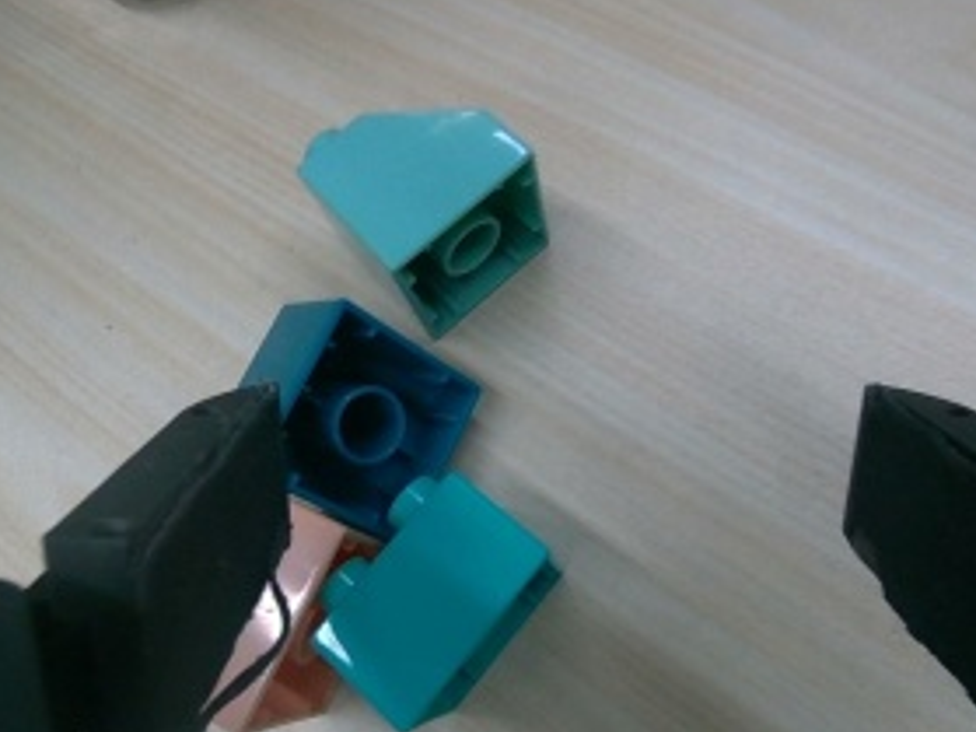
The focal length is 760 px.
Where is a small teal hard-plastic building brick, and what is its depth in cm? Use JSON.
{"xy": [418, 176], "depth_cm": 12.9}
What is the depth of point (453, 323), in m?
0.152
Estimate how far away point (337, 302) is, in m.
0.124
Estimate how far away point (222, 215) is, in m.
0.171
